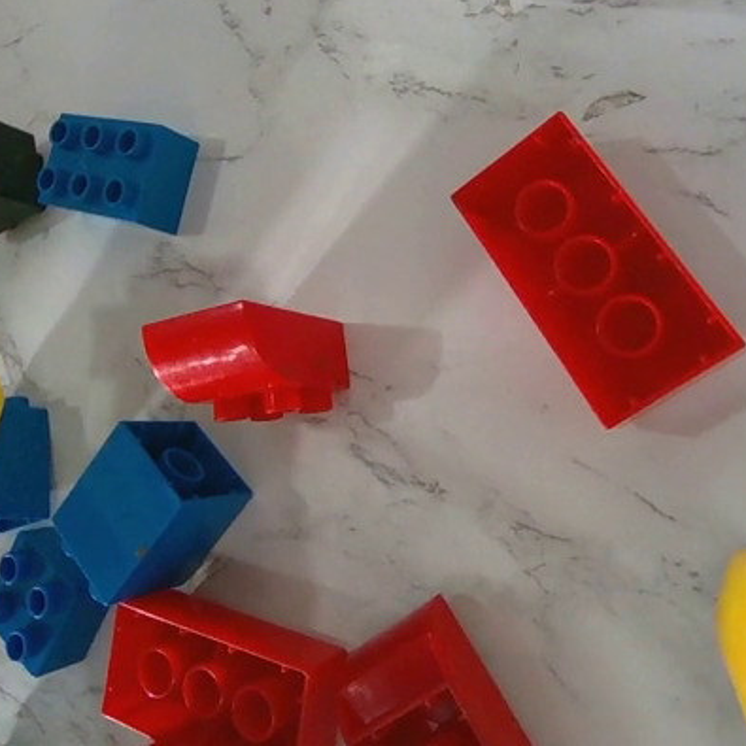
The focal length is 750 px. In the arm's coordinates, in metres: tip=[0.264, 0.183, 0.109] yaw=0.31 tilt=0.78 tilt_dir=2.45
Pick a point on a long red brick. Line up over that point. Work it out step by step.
Long red brick: pixel (595, 293)
Where the gripper would land: (548, 522)
Offset right in the picture ≈ 0.018 m
Offset up in the picture ≈ 0.050 m
Picture right, in the arm's axes = (cos(yaw), sin(yaw)) = (cos(0.31), sin(0.31)) = (0.952, 0.305)
Picture up, in the arm's axes = (-sin(yaw), cos(yaw)) = (-0.305, 0.952)
Move = offset right × picture right + offset up × picture up = 0.018 × (0.952, 0.305) + 0.050 × (-0.305, 0.952) = (0.002, 0.053) m
New position = tip + move = (0.264, 0.183) + (0.002, 0.053) = (0.266, 0.236) m
Length of the move = √(0.002² + 0.053²) = 0.053 m
Lined up before the move (within 0.02 m)? 0.053 ≥ 0.02, so no
